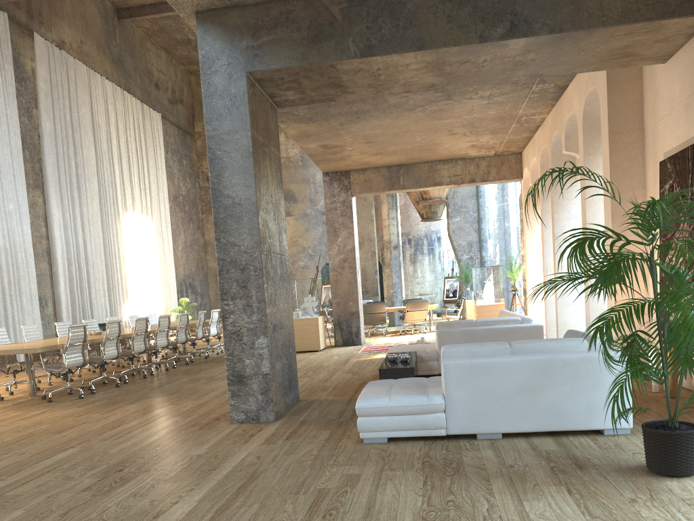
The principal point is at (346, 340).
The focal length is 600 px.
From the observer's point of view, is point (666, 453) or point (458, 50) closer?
point (666, 453)

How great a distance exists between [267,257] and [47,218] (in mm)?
12942

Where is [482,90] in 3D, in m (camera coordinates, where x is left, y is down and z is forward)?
(-1.89, -3.48, 8.29)

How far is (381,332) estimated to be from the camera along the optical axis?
56.3 feet

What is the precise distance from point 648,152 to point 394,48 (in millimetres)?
3229

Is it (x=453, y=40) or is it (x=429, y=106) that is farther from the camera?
(x=429, y=106)

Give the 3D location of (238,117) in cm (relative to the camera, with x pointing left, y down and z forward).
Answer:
(100, -207, 552)

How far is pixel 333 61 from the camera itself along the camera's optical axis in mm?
5367

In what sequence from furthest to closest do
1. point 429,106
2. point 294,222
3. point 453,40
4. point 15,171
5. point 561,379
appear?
point 294,222
point 15,171
point 429,106
point 453,40
point 561,379

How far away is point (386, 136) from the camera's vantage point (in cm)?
1041

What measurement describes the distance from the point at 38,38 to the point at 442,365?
54.9 ft

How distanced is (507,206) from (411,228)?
472cm

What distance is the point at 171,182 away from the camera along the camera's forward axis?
24.4 m

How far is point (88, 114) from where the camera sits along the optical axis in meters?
18.2

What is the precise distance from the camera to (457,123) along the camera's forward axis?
32.3ft

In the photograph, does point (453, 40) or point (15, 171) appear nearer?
point (453, 40)

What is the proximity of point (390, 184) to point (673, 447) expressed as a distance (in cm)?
1039

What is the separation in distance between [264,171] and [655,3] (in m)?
3.69

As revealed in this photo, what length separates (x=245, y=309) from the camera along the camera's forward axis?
568cm

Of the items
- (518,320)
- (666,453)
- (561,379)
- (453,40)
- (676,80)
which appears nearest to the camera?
(666,453)

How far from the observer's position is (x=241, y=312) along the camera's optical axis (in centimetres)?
568

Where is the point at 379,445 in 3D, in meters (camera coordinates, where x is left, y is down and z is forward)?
(-0.25, 0.80, 4.58)

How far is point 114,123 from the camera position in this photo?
64.8 feet
